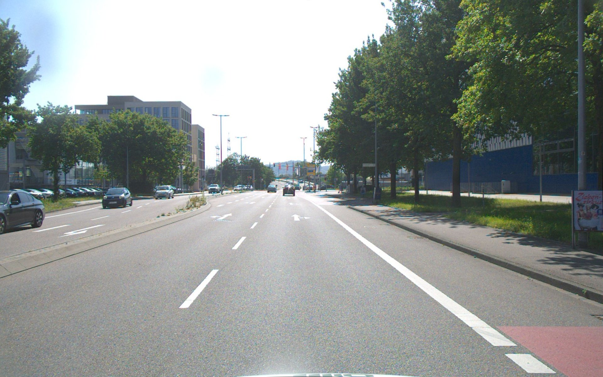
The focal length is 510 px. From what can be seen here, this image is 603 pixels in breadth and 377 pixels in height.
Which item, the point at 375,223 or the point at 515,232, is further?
the point at 375,223

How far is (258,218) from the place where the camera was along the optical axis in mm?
23665

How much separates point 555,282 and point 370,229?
1014 centimetres

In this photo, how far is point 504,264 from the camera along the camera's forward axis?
10216 millimetres

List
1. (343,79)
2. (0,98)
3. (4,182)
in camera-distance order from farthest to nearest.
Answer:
(343,79)
(4,182)
(0,98)

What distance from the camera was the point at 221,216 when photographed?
24.7 metres

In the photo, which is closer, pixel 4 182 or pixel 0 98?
pixel 0 98

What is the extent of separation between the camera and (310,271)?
30.5ft

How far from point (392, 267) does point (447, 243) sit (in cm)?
458

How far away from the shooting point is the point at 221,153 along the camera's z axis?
224 ft

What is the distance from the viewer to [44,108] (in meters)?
48.9

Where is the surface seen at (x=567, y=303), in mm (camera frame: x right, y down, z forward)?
(3485, 1509, 6775)

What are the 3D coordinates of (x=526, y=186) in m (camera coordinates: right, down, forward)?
(22.97, 0.14, 52.85)

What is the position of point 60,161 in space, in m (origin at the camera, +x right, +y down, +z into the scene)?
(-24.63, -2.30, 50.71)

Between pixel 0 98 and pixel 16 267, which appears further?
pixel 0 98

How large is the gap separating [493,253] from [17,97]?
30.3 metres

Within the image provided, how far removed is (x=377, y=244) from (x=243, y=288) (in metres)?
6.50

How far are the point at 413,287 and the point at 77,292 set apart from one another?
196 inches

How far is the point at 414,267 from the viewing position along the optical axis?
385 inches

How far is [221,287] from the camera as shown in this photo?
7721 mm

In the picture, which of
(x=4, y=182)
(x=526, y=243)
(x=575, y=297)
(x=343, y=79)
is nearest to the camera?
(x=575, y=297)

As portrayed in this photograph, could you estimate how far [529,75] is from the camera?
1895 centimetres

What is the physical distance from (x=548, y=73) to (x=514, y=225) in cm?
700
